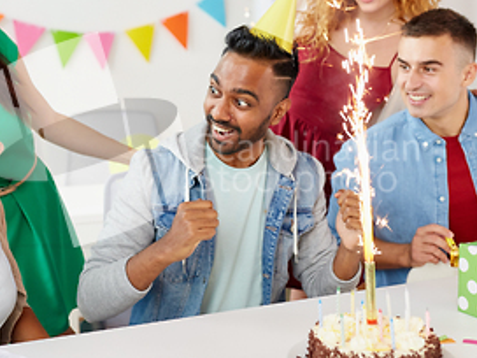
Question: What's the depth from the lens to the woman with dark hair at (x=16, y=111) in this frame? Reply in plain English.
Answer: 2.48 m, roughly.

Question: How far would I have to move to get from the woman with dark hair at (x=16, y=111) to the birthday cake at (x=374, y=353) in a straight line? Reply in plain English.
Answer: My estimate is 1.11 m.

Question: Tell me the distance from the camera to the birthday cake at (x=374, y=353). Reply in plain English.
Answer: Roughly 1.70 m.

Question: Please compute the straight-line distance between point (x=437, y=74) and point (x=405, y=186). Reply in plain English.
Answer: Straight line: 0.27 m.

